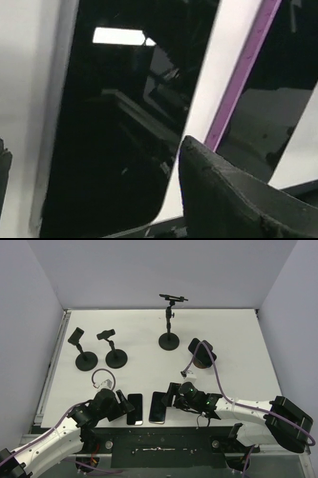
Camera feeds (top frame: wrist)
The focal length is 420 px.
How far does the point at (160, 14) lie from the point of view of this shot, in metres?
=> About 0.159 m
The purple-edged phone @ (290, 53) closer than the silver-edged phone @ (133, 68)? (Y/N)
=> N
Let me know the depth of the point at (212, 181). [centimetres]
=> About 10.3 cm
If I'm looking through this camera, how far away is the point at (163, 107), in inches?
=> About 7.2 in
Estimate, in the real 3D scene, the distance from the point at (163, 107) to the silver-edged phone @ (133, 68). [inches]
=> About 1.1 in
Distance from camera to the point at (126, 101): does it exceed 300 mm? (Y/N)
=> N
